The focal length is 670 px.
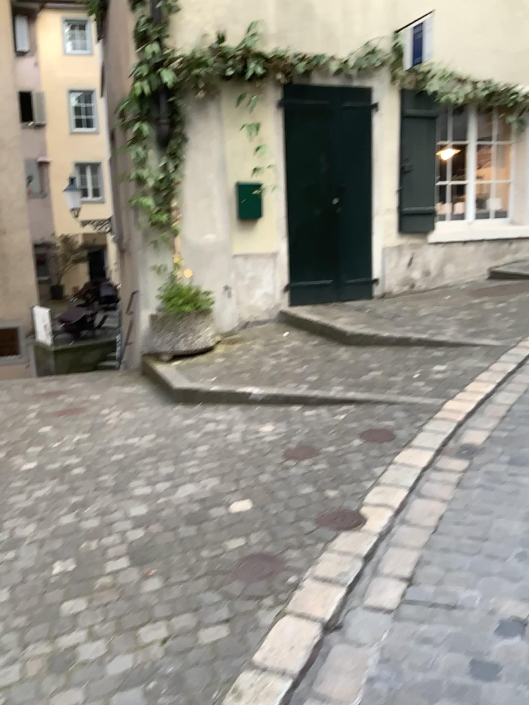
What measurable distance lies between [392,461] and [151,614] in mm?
1530

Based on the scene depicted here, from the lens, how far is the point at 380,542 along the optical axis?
266 centimetres

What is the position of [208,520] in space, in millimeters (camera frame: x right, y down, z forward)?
(-243, 727, 2896)

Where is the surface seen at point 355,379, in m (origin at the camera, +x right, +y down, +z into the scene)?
(0.65, 0.20, 4.81)

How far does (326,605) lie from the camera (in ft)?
7.34

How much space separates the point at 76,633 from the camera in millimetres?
2214

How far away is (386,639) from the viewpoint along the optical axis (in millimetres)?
2097

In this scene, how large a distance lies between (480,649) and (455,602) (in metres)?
0.24

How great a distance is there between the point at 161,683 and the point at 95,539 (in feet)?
3.29

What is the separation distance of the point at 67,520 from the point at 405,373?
262 cm

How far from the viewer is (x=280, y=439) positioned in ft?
12.6

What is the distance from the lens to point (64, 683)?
6.51ft

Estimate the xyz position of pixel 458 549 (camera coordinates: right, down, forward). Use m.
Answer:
(0.74, 0.75, 2.56)

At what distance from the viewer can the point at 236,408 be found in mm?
4655

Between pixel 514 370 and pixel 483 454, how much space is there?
1.40 meters

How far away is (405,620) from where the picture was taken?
2.18m

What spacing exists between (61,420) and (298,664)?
3301mm

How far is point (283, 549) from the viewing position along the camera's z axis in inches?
102
